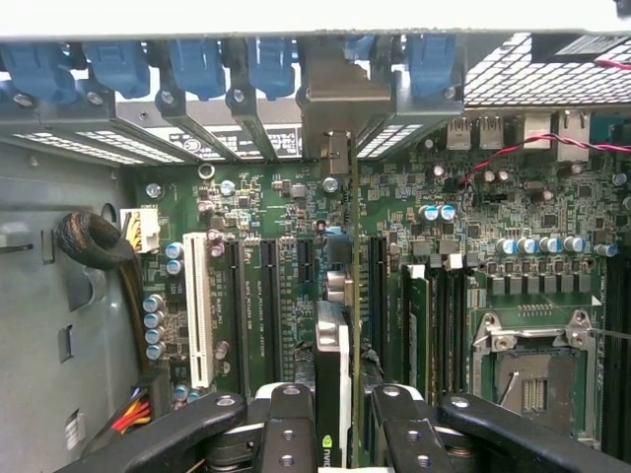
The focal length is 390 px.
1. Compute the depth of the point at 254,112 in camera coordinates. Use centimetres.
approximately 11.4 cm
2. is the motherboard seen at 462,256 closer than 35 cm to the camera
yes
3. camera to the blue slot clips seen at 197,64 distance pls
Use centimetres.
approximately 9.6 cm
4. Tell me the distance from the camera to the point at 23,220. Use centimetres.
approximately 14.1 cm
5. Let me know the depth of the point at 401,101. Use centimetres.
approximately 11.3 cm
